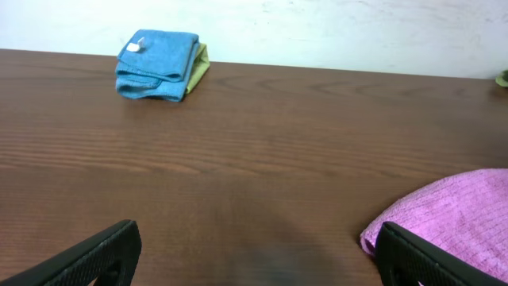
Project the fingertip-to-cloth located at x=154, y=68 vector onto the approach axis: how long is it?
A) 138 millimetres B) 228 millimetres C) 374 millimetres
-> C
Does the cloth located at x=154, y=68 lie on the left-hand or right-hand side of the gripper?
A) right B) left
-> B
